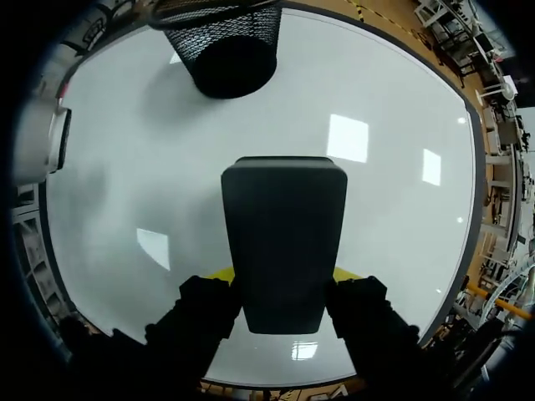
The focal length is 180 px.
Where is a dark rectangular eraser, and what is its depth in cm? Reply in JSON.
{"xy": [284, 241], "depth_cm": 7.4}
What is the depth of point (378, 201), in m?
0.16
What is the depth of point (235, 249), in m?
0.08
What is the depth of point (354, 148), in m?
0.15
